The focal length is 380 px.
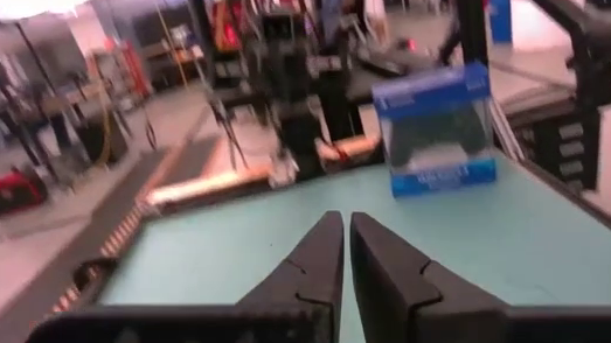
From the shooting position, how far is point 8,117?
4.128 metres

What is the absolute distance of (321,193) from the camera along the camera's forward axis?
0.815m

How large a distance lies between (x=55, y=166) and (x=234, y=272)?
461.4cm

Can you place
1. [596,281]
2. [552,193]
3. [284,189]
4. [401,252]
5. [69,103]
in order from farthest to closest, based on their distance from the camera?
[69,103] → [284,189] → [552,193] → [596,281] → [401,252]

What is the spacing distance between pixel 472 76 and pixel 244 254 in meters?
0.494

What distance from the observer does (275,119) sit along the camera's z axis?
745 mm

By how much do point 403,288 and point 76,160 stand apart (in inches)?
206.66

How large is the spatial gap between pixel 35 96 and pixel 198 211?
454.1 cm

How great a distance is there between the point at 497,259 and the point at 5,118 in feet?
16.677

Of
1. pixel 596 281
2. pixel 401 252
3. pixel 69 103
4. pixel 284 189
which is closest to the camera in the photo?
pixel 401 252

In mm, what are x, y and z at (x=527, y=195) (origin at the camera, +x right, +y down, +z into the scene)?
(381, 41, 639)

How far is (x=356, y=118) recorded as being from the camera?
1.227m

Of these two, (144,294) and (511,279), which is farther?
(144,294)

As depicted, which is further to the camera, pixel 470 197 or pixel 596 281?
pixel 470 197

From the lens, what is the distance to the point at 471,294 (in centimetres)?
6.1

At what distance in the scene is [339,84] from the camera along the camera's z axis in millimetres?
1199

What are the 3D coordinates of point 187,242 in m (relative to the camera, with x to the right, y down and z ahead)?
(-0.237, 0.142, 0.767)

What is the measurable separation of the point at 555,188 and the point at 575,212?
72 millimetres

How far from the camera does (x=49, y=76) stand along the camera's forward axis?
4.406 meters

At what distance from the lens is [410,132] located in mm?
658

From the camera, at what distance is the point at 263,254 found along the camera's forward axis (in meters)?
0.668

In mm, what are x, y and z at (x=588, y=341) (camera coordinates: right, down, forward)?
(27, 16, 35)

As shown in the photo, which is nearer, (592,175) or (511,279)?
(511,279)
